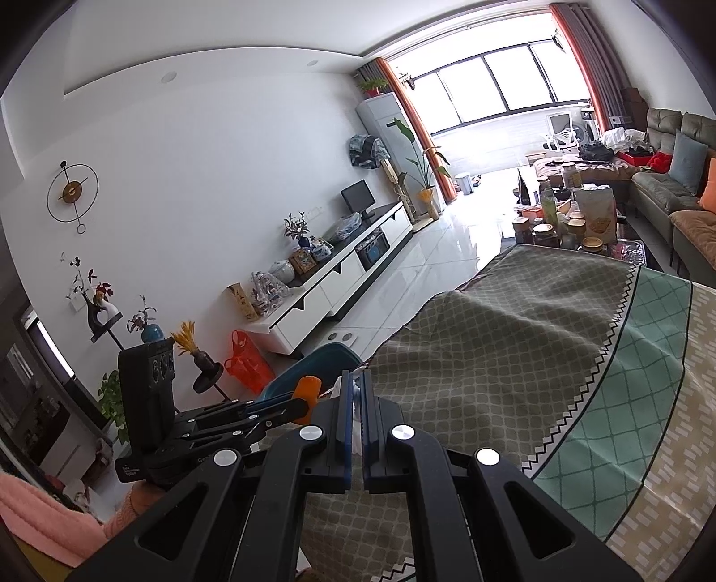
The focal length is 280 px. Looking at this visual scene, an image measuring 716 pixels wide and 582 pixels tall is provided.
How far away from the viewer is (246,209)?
74.03 inches

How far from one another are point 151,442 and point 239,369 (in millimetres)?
1571

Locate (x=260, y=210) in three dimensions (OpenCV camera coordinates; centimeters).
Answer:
(-72.6, -76.9, 196.9)

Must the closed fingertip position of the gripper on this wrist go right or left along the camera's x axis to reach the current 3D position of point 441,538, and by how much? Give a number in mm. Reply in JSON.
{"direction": "right", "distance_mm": 17}

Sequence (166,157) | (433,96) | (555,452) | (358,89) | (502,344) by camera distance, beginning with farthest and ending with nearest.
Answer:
(433,96)
(358,89)
(166,157)
(502,344)
(555,452)

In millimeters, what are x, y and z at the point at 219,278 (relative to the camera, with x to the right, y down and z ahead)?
(-922, -210, 1729)

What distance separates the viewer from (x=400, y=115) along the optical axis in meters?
2.69

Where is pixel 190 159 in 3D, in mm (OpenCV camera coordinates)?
(-1190, -1094, 1534)

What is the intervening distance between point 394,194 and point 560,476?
133.65 inches

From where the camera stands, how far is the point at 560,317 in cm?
22.0

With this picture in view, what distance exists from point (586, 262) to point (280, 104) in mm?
2845

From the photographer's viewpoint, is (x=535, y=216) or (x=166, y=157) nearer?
(x=535, y=216)

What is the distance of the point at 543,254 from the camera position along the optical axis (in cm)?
32.0

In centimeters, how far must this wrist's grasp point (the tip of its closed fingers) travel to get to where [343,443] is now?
5.3

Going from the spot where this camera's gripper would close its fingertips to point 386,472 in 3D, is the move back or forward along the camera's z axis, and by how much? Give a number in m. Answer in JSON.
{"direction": "back", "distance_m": 0.064}

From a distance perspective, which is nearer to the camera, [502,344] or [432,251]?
[502,344]

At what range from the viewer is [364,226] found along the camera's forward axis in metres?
2.46

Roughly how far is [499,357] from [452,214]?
313.8cm

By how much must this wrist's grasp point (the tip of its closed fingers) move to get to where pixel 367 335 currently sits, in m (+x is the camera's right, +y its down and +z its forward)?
(0.084, 0.130, 1.613)

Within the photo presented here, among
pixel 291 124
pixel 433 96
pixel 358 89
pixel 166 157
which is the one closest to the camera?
pixel 166 157

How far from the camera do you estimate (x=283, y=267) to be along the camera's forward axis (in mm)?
1963

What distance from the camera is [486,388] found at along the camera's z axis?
21.4 centimetres

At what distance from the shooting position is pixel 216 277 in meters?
1.72

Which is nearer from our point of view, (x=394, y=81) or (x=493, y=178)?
(x=394, y=81)

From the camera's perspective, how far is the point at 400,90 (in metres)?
2.70

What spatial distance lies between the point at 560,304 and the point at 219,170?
2.18 m

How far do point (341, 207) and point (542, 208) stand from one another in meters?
2.01
